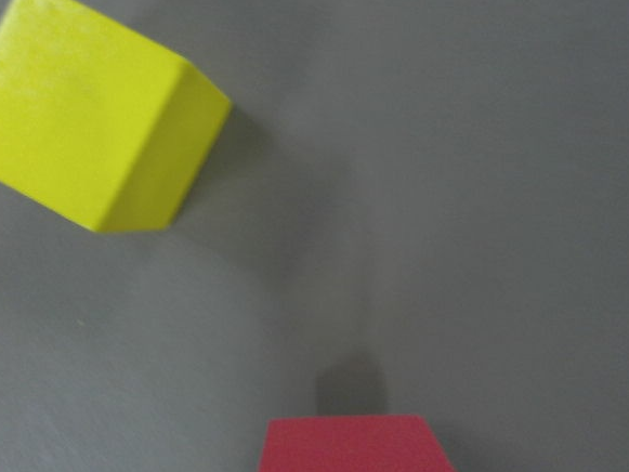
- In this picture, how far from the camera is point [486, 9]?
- 18.3 centimetres
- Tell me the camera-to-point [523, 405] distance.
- 19.5 centimetres
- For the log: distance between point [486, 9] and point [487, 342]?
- 12.4 centimetres
